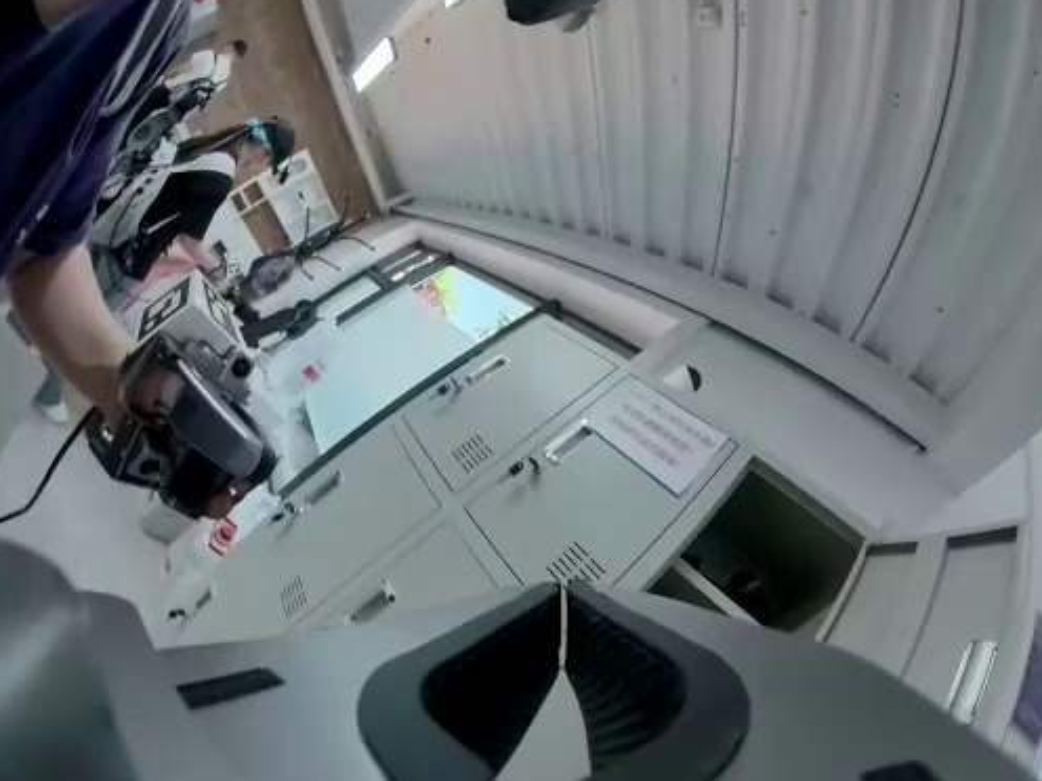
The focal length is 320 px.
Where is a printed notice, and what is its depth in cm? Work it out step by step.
Location: (660, 435)
Endpoints: (607, 393), (710, 473)
Apparent size = sqrt((710 - 607)**2 + (473 - 393)**2) = 130 px
Physical size ~ 24.7 cm
Distance from the camera = focal length * physical size / apparent size = 320 * 24.7 / 130 = 60.8 cm
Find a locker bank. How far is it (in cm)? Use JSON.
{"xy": [501, 467], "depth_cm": 56.3}
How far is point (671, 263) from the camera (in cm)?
159.7
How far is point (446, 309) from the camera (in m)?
2.54
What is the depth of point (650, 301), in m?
1.58
